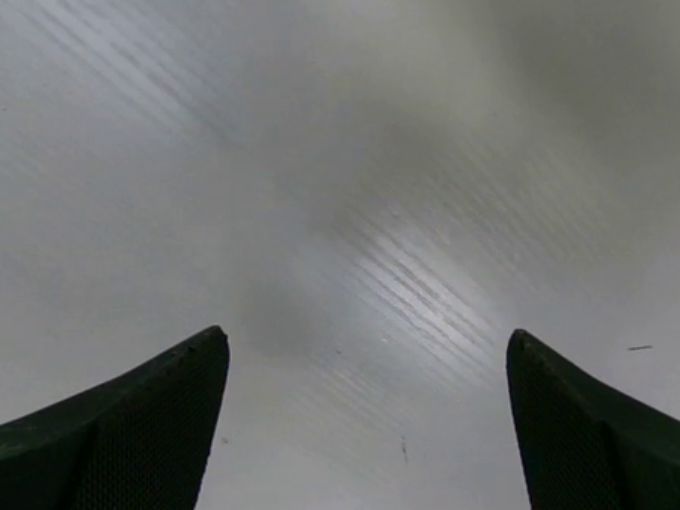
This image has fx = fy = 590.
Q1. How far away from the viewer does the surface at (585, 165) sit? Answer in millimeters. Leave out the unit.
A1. 158

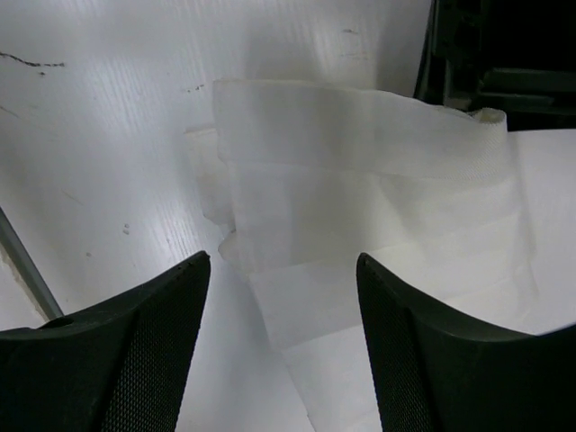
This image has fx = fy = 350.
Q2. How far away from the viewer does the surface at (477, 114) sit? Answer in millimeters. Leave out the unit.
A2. 203

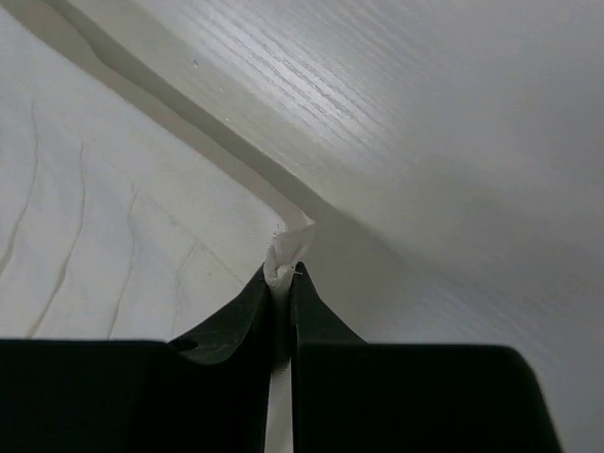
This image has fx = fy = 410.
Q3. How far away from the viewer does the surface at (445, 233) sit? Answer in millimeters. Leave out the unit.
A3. 164

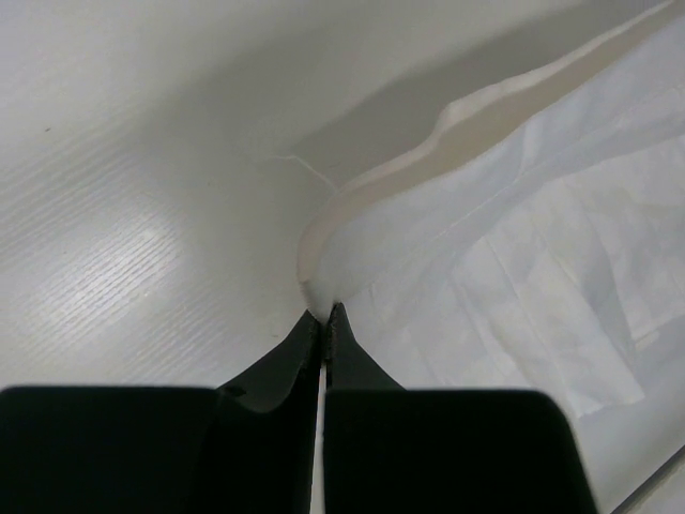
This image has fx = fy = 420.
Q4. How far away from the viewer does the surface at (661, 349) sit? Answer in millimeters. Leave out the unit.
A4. 404

